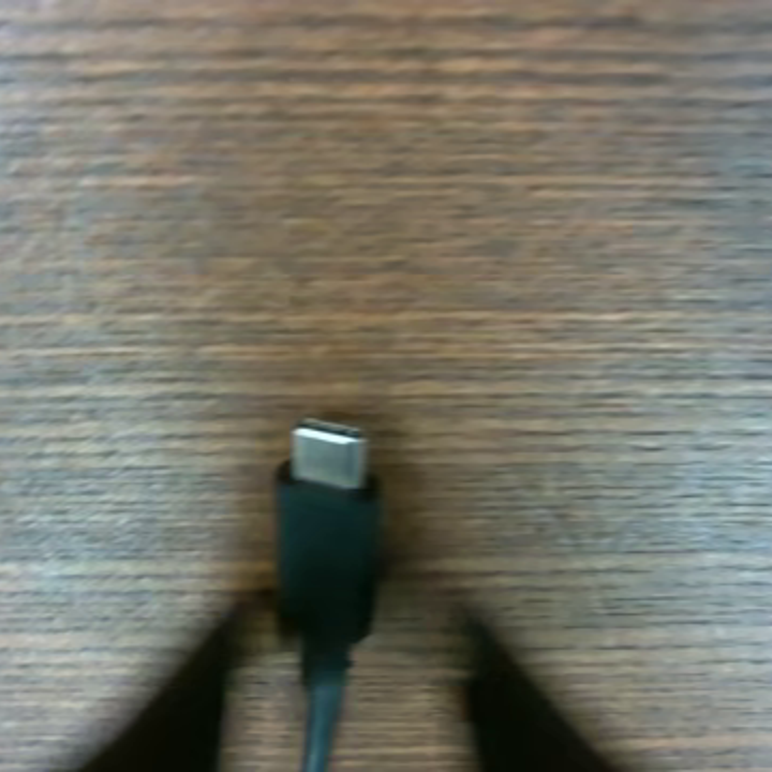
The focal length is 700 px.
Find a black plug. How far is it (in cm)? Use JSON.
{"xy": [327, 485], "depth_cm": 8.3}
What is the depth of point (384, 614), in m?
0.094
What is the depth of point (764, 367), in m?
0.079
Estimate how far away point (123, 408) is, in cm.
8.1
